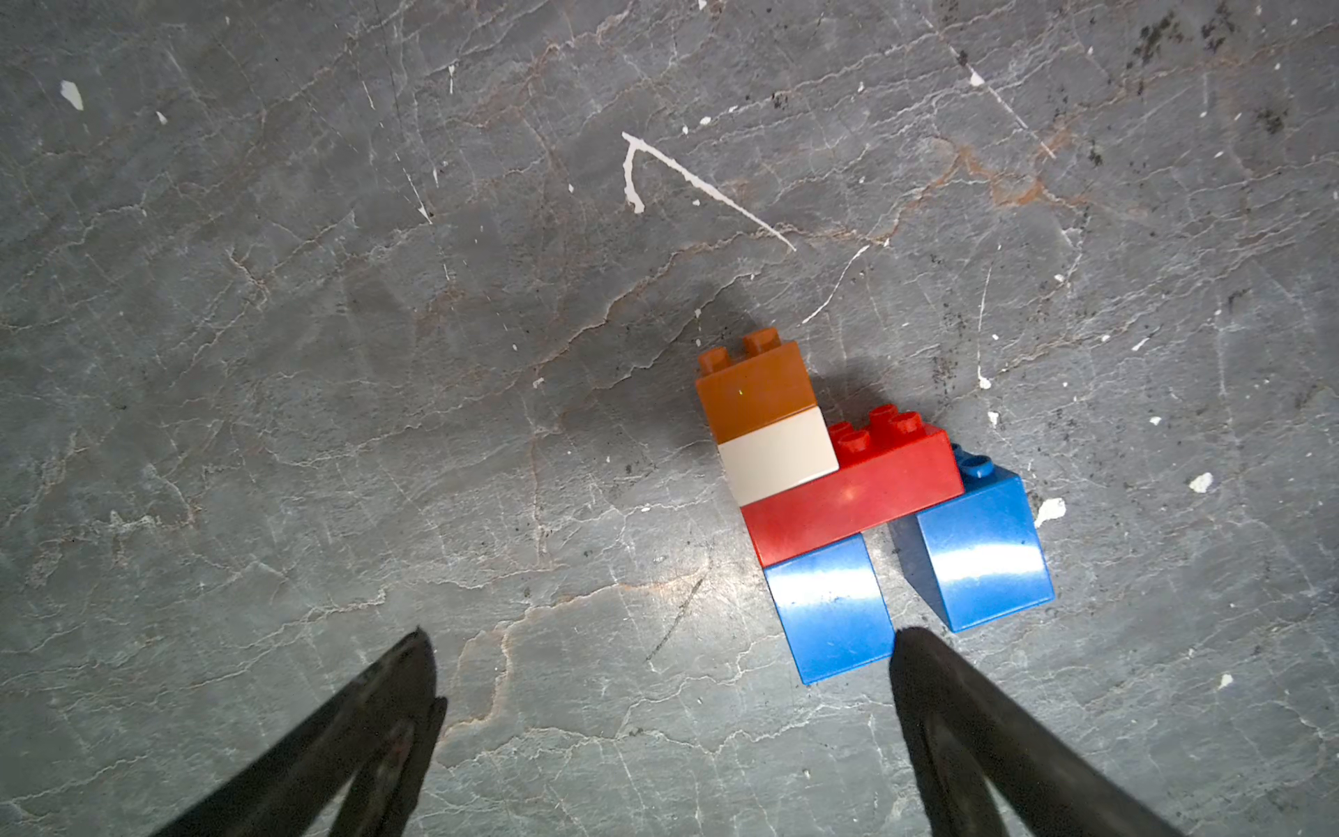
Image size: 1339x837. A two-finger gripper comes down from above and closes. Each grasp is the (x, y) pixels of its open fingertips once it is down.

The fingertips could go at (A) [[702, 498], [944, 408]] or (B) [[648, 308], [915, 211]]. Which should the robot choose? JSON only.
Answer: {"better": "A", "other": "misses"}

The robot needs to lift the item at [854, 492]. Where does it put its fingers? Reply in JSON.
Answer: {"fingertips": [[721, 511], [977, 413]]}

